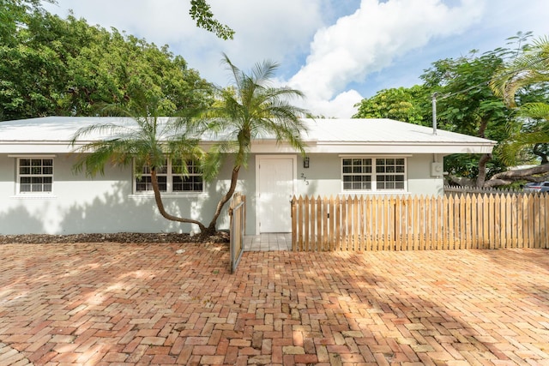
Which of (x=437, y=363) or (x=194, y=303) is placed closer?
(x=437, y=363)

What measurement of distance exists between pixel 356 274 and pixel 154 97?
663 centimetres

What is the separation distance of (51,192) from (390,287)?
32.7ft

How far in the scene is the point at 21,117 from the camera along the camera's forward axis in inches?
676

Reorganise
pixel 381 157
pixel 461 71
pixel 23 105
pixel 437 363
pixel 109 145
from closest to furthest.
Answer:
pixel 437 363
pixel 109 145
pixel 381 157
pixel 461 71
pixel 23 105

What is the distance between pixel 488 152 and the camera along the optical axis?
7.95 metres

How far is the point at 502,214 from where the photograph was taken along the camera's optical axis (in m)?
6.45

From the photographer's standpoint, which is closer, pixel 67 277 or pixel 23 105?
pixel 67 277

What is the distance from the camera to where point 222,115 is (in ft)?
19.2

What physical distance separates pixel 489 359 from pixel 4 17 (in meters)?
15.3

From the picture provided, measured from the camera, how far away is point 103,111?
6.52 m

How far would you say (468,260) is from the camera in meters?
5.68

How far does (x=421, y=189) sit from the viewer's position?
828cm

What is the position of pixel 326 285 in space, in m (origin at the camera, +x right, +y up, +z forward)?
(0.93, -1.84, 4.37)

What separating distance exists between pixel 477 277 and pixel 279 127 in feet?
16.7

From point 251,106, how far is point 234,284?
388 centimetres

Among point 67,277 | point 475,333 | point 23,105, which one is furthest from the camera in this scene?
point 23,105

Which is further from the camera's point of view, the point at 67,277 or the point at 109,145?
the point at 109,145

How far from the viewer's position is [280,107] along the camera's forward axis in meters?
5.91

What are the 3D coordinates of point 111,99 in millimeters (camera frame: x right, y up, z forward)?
(-12224, 6288, 18297)

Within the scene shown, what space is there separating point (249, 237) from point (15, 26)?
1603 cm

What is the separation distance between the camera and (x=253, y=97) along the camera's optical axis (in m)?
5.78

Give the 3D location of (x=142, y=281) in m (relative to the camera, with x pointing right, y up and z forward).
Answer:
(-2.48, -1.86, 4.60)
